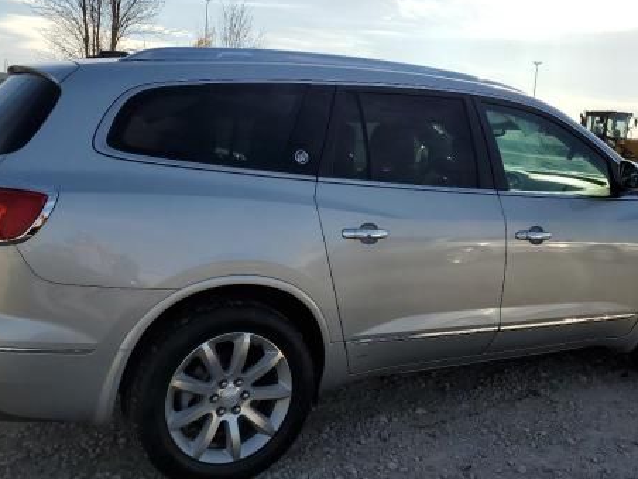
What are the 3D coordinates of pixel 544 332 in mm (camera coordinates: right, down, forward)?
(1247, 516, 4176)

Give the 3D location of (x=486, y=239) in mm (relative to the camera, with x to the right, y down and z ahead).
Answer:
(838, 1, 3802)

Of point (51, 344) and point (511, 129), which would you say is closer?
point (51, 344)

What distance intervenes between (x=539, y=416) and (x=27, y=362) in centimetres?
274

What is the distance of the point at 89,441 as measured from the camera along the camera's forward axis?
3669 millimetres

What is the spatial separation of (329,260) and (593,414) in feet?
6.46

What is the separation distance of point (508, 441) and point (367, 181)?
1.54 metres

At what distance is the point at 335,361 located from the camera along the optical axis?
11.6ft

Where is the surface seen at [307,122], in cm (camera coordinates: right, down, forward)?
(-5, -54, 351)

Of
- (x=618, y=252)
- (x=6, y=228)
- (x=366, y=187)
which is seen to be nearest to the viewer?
(x=6, y=228)

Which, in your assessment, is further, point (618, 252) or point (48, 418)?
point (618, 252)

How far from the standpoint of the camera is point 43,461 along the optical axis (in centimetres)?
347

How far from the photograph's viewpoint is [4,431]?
3724 mm

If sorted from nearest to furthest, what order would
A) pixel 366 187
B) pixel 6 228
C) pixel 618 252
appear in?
pixel 6 228
pixel 366 187
pixel 618 252

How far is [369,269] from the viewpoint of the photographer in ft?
11.4

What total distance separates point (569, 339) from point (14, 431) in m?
3.03

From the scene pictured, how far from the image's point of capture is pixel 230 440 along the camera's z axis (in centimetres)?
327

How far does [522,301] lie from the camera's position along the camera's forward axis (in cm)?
401

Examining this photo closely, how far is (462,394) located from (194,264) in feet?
6.94

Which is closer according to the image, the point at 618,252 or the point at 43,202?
the point at 43,202

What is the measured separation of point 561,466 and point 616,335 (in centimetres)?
121

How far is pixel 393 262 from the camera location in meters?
3.53

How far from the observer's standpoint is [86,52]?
1940cm
